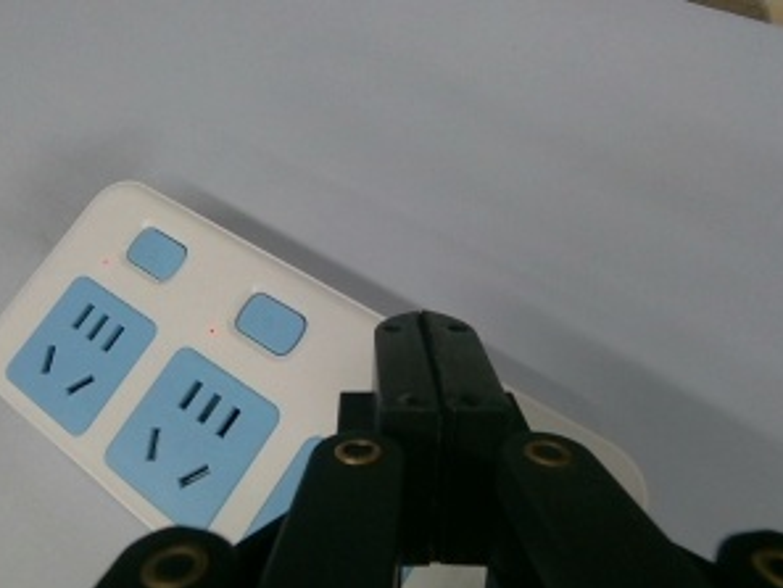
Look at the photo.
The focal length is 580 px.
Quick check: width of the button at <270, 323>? Approx. 12 millimeters
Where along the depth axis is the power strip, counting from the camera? Approx. 144 millimeters
